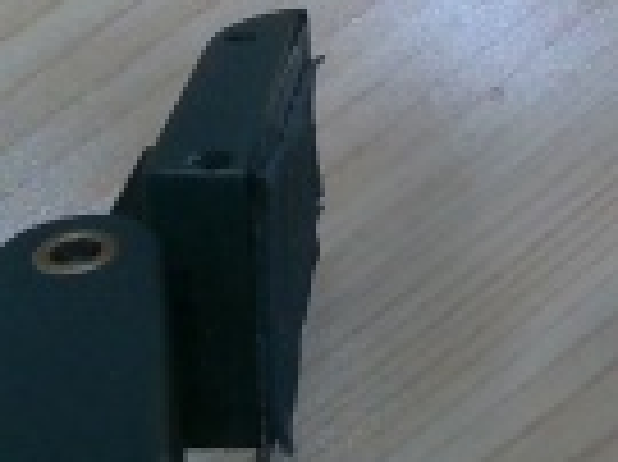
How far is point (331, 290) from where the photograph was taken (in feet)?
0.466

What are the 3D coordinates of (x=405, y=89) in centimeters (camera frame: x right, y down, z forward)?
(1.5, -2.3, 15.6)

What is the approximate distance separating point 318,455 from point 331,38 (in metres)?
0.064

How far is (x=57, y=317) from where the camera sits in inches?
2.84

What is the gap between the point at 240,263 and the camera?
0.271ft

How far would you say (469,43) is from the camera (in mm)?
161

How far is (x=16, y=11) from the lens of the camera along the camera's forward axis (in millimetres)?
152

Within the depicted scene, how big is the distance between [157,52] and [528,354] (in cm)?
7.1

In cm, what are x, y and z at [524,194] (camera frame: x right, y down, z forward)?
(3.3, -0.6, 15.1)

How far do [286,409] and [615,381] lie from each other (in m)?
0.065

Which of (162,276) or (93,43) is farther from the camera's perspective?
(93,43)

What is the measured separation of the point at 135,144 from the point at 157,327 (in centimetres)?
8.0

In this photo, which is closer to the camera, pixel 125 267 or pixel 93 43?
pixel 125 267

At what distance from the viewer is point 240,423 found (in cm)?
8.7

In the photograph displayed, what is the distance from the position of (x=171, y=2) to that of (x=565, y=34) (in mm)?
66

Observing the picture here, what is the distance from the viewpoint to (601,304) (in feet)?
0.479

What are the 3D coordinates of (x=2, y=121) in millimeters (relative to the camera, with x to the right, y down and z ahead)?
(-43, -16, 145)

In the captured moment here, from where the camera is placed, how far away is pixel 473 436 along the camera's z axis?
137 mm

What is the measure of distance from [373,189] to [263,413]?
2.59 inches

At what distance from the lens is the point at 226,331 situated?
0.278 feet
